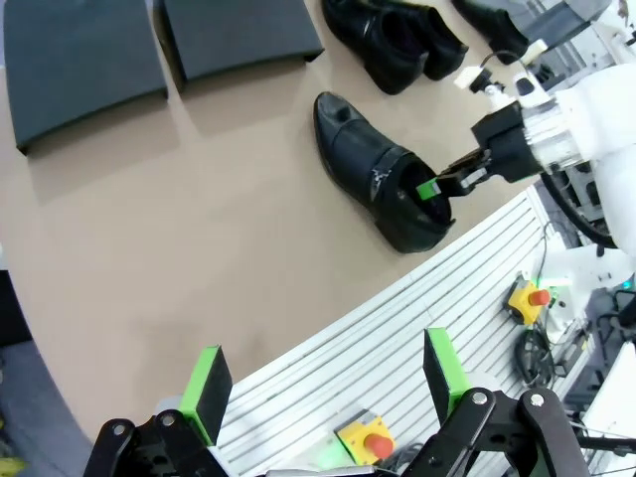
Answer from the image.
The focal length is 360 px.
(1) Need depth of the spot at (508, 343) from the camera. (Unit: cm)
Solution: 75.7
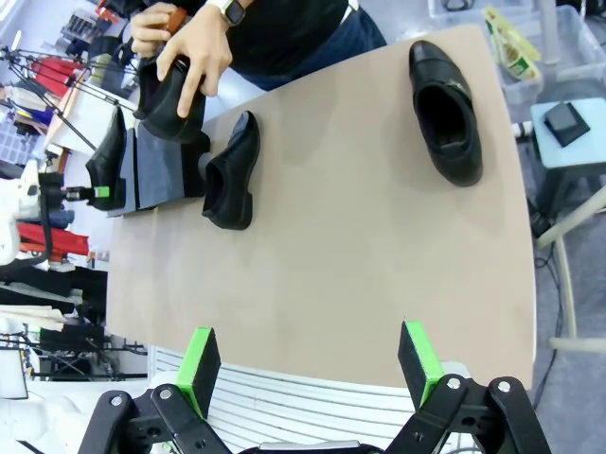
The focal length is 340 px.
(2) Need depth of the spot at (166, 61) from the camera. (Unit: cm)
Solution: 43.0
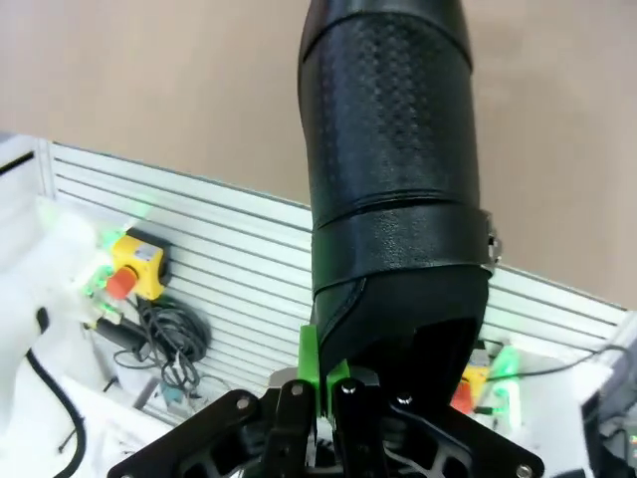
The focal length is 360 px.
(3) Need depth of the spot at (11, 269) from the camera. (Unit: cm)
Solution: 40.4
